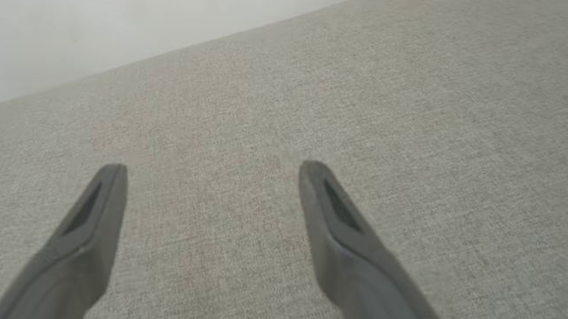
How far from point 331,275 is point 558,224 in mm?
130

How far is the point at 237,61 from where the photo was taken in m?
0.334

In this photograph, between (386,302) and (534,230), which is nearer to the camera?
(386,302)

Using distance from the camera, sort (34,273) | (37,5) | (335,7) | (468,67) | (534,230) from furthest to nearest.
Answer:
1. (37,5)
2. (335,7)
3. (468,67)
4. (534,230)
5. (34,273)

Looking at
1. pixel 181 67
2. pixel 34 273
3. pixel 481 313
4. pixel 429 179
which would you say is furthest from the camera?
pixel 181 67

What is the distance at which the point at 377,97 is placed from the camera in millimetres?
257

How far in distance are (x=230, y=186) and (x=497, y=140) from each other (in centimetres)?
12.9

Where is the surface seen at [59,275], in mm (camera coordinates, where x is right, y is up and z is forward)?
(-42, -22, 75)

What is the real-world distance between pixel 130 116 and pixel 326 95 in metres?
0.134

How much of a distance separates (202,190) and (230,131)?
0.050 m

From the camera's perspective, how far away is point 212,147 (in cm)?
24.3

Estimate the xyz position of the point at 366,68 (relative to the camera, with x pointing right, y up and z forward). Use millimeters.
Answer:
(52, 58, 286)

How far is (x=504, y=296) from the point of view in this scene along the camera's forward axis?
0.158m

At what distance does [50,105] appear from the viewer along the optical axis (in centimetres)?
33.4

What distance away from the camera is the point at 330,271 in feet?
0.291

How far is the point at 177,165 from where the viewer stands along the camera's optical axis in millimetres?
235

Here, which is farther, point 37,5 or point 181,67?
point 37,5

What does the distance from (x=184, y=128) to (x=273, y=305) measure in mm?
136

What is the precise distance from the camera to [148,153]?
0.815 feet

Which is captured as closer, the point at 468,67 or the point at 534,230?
the point at 534,230

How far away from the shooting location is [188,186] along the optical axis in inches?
8.70

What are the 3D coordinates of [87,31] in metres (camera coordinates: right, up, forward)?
(-0.244, 0.159, 0.510)

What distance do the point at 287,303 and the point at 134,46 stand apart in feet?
1.505
